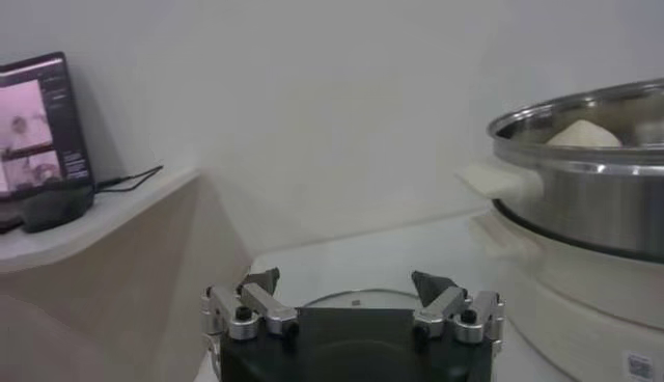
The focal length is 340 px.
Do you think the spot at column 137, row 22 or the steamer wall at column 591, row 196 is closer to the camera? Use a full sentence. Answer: Of the two, the spot at column 137, row 22 and the steamer wall at column 591, row 196, the one nearest the camera is the steamer wall at column 591, row 196.
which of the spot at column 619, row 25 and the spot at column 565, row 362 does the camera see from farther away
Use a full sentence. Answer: Between the spot at column 619, row 25 and the spot at column 565, row 362, the more distant from the lens is the spot at column 619, row 25.
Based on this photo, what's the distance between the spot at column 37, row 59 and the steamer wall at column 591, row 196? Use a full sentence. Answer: The steamer wall at column 591, row 196 lies at a distance from the spot at column 37, row 59 of about 834 mm.
